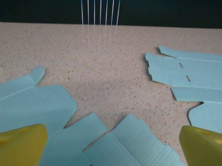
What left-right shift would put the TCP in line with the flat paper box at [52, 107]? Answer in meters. Left 0.09 m
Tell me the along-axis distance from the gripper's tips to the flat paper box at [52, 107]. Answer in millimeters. About 96 mm
